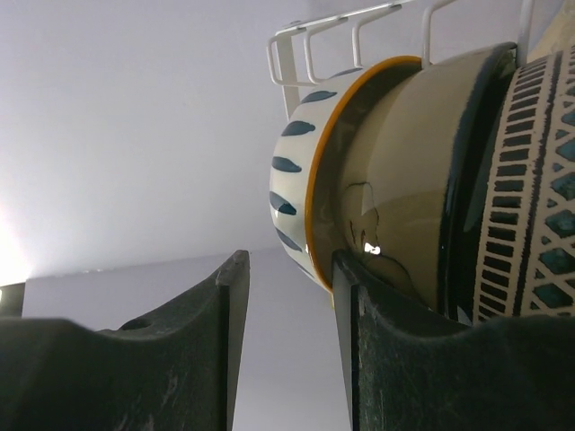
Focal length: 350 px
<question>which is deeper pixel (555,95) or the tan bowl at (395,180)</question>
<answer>The tan bowl at (395,180).</answer>
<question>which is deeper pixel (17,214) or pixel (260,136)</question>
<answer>Pixel (17,214).</answer>
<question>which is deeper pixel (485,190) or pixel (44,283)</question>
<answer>Pixel (44,283).</answer>
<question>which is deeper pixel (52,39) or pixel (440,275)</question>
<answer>Pixel (52,39).</answer>
